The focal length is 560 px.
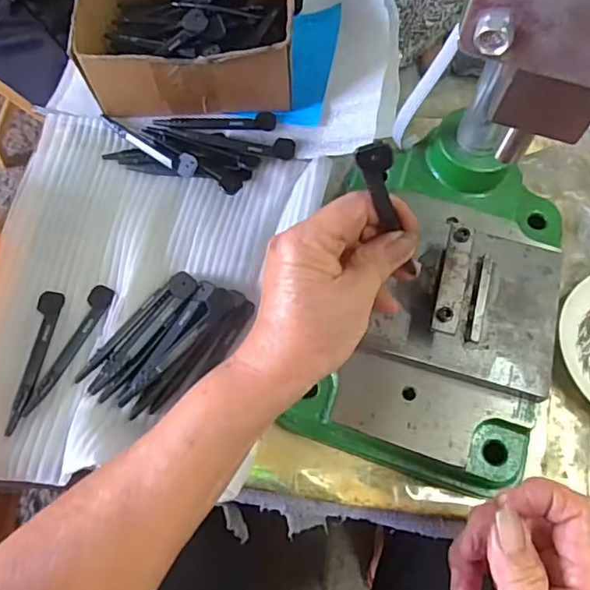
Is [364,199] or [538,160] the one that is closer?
[364,199]

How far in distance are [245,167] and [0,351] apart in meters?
0.216

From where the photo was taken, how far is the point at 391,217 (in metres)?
0.281

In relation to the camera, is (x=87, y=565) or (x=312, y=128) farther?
(x=312, y=128)

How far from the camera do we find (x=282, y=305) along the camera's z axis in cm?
26.8

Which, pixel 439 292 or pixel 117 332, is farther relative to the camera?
pixel 117 332

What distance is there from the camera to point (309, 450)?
366 millimetres

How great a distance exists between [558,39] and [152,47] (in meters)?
0.348

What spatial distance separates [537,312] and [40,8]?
618 millimetres

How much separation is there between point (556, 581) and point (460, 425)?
9.6 cm

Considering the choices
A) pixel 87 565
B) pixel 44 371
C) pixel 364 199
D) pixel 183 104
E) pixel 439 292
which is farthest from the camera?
pixel 183 104

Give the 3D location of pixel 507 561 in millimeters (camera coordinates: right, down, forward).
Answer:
(95, 118, 255)

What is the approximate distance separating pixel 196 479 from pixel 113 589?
0.054m

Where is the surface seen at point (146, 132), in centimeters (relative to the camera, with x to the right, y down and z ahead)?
(-11.9, -12.9, 43.9)

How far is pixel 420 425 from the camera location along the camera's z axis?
0.334m

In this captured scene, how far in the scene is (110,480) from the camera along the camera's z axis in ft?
0.860

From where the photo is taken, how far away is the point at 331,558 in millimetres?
831

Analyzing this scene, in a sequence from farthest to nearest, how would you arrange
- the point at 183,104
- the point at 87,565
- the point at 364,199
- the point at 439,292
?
the point at 183,104, the point at 439,292, the point at 364,199, the point at 87,565

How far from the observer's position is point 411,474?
357mm

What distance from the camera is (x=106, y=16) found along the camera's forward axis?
448mm

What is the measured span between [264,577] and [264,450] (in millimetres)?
542

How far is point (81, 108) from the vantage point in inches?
17.82

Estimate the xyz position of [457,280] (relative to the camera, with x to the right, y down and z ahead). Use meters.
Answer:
(0.096, -0.009, 0.329)
